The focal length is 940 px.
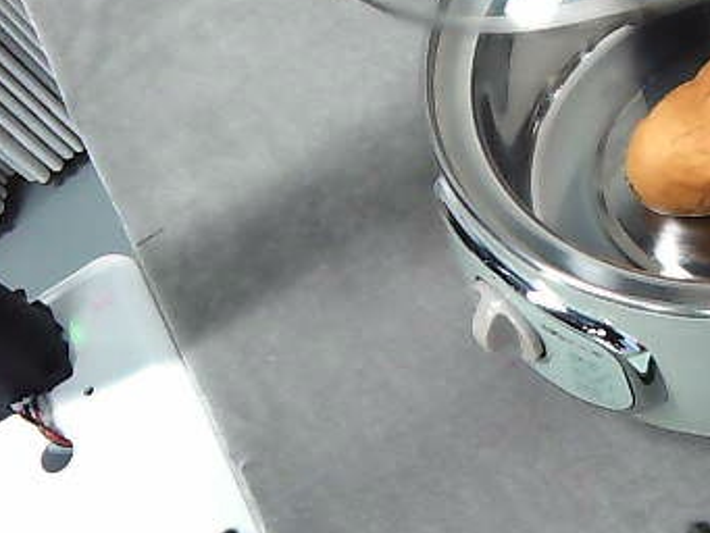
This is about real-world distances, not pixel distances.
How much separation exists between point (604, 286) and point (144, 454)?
0.29 m

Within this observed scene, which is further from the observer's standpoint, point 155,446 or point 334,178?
point 334,178

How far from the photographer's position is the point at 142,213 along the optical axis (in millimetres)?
587

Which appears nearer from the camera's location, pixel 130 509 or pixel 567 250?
pixel 567 250

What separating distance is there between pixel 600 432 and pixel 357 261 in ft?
0.55

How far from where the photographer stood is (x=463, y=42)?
388mm

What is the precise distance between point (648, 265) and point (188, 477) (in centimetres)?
25.3

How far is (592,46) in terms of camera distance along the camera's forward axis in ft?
1.47

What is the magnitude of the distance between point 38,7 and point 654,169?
0.51 metres

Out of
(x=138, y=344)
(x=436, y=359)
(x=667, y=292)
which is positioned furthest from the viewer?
(x=138, y=344)

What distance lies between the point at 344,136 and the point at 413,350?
0.15 meters

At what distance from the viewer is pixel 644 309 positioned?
11.53 inches

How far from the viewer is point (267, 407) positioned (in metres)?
0.49

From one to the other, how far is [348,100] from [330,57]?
39mm

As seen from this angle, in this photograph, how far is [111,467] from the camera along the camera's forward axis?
0.51m

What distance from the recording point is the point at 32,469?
52.4cm

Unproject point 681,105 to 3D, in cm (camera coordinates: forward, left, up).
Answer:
(36.3, -12.8, 6.4)

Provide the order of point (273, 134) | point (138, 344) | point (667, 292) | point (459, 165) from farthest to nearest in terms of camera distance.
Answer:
point (273, 134), point (138, 344), point (459, 165), point (667, 292)

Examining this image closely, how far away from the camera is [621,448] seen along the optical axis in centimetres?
40.7

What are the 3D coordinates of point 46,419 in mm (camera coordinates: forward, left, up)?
(535, 167, -84)

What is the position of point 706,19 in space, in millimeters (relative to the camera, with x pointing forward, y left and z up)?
(438, -165, 116)

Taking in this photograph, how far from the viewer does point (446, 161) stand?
1.159 ft
